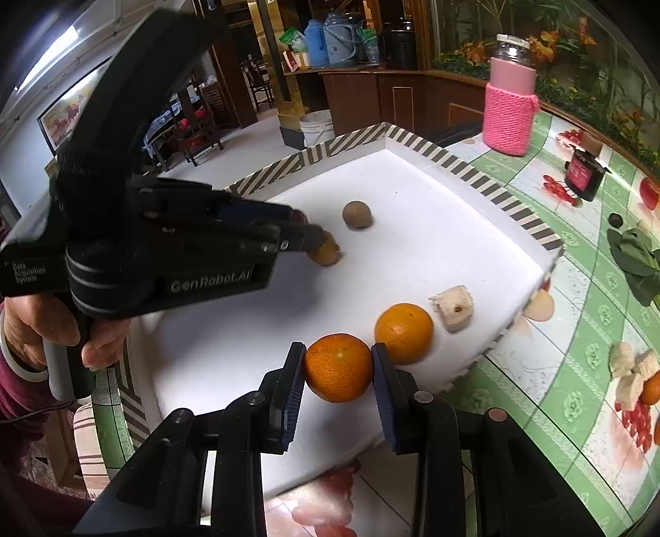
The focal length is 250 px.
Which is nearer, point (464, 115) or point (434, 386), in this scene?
point (434, 386)

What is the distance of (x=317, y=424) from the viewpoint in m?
0.129

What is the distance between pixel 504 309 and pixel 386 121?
1365 mm

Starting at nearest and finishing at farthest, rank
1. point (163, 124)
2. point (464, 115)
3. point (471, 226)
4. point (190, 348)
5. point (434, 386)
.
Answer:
point (434, 386), point (190, 348), point (471, 226), point (464, 115), point (163, 124)

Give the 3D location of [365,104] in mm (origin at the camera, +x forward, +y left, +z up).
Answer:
(1131, -156, 981)

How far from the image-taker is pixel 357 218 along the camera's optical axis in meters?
0.192

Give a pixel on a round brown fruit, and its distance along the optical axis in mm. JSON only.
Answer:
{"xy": [356, 215], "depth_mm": 191}

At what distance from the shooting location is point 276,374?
9.5 cm

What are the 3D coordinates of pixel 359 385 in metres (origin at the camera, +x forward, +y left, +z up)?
(0.105, -0.010, -0.044)

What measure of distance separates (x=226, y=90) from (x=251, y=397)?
3781 mm

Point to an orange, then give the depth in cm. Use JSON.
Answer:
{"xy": [338, 367], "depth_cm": 10.3}

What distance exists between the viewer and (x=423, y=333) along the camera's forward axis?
4.98 inches

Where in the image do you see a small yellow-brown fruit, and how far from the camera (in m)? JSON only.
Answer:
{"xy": [326, 254], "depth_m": 0.176}

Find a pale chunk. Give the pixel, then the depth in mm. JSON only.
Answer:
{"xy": [452, 307], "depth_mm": 133}

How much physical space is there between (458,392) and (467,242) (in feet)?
0.384

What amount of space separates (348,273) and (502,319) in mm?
116

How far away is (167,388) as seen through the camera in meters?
0.149

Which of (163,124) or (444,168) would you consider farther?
(163,124)

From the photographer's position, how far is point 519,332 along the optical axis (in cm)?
14.2

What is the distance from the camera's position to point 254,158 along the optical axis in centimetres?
208.6

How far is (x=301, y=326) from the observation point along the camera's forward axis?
0.164 metres
